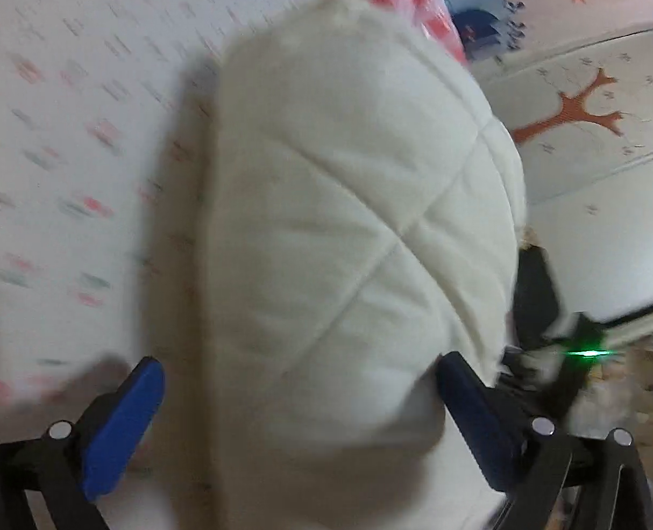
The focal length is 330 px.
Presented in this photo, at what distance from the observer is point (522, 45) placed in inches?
39.67

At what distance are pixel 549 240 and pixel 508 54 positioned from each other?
84.3 centimetres

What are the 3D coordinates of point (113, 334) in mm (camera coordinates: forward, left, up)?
(101, 77, -26)

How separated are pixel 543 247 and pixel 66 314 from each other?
1512 millimetres

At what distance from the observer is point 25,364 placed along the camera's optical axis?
0.221 feet

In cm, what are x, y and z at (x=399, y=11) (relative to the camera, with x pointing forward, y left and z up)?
(52.7, -16.4, 52.3)

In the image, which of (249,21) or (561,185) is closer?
(249,21)

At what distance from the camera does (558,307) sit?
1.11m

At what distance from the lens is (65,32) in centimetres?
9.0

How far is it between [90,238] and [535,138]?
5.303ft

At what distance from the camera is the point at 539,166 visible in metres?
1.20

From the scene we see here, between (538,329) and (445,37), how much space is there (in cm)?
103.3

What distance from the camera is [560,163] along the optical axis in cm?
113.9

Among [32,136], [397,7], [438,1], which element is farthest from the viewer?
[438,1]

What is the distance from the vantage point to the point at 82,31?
100 mm

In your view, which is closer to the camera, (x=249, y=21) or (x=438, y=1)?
(x=249, y=21)

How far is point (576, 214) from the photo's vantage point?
1103mm
